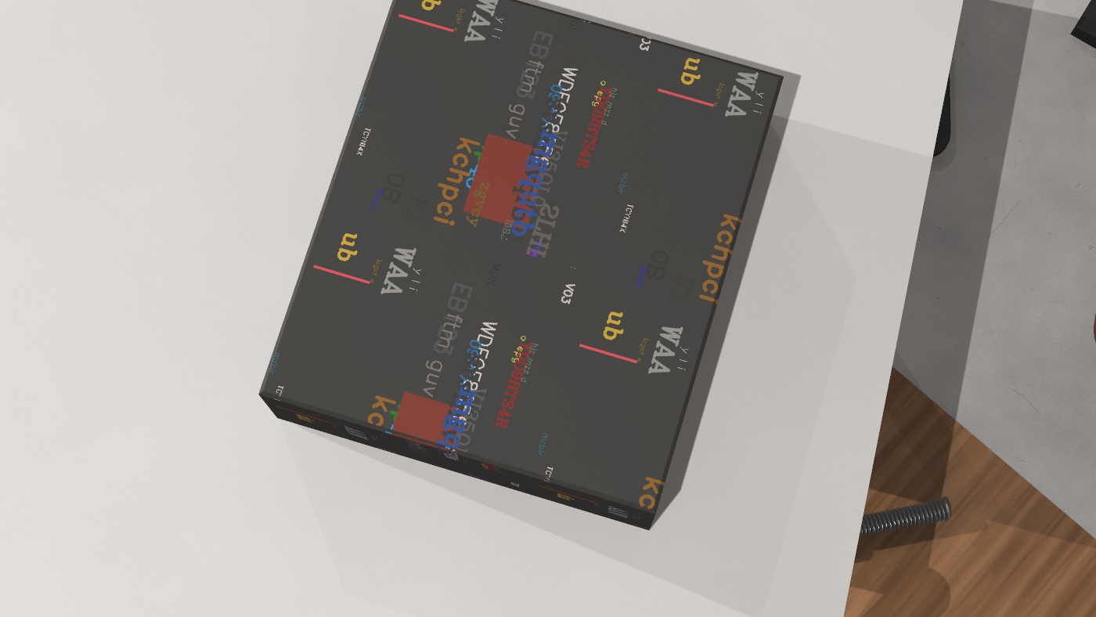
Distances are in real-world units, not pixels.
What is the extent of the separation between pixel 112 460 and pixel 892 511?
0.543 metres

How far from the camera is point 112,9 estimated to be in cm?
43.4

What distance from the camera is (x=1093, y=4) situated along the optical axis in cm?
94.5

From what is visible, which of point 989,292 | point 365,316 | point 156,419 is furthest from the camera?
point 989,292

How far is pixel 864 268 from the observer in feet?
1.380

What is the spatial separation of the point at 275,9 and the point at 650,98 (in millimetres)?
89

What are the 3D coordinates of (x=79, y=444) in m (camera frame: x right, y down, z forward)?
(-0.095, 0.028, 0.413)

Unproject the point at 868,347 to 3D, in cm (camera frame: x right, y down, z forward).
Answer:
(6.6, 0.8, 41.7)

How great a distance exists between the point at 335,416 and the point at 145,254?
0.065 metres

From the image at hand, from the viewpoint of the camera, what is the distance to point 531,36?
1.318ft

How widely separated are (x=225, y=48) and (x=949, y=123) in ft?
1.864

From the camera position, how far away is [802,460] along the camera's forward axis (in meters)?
0.412

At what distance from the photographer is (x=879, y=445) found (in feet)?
2.994

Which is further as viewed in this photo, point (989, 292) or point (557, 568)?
point (989, 292)

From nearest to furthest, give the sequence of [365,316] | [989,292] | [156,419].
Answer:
[365,316], [156,419], [989,292]

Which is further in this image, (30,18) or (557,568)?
(30,18)

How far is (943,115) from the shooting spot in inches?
36.93

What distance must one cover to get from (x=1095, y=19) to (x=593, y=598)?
62.1cm

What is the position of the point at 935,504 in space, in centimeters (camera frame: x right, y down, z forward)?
(17.1, 8.7, 89.6)

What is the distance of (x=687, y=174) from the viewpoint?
395mm

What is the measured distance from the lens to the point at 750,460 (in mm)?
412

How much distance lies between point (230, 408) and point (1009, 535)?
1.852ft
